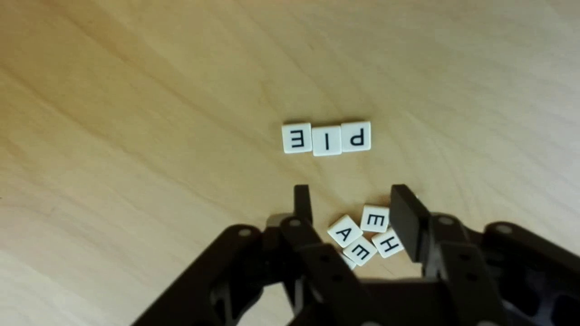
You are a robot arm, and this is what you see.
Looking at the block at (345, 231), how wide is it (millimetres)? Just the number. 19
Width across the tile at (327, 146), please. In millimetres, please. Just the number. 18
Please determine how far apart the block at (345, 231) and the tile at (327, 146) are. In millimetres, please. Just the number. 64
